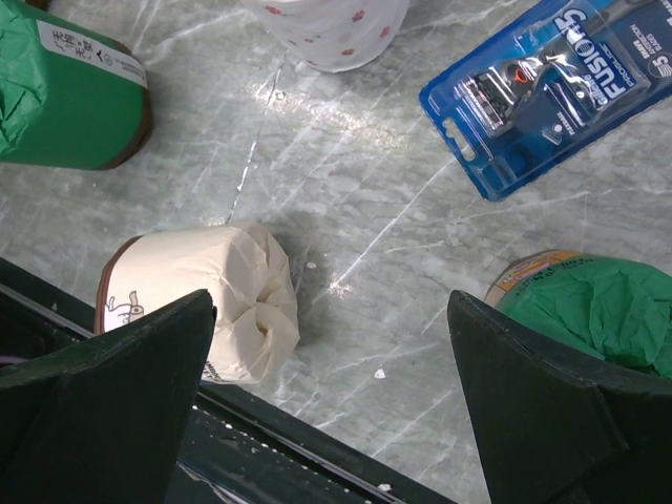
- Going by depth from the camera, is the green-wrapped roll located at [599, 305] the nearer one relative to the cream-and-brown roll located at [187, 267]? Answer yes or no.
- Yes.
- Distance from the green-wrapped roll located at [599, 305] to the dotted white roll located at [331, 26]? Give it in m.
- 0.216 m.
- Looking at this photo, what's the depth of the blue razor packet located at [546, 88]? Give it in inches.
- 11.0 in.
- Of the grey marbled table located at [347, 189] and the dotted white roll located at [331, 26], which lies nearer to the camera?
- The dotted white roll.
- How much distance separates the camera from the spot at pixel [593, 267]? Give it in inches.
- 7.7 in.
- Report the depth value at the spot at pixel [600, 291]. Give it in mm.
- 191 mm.
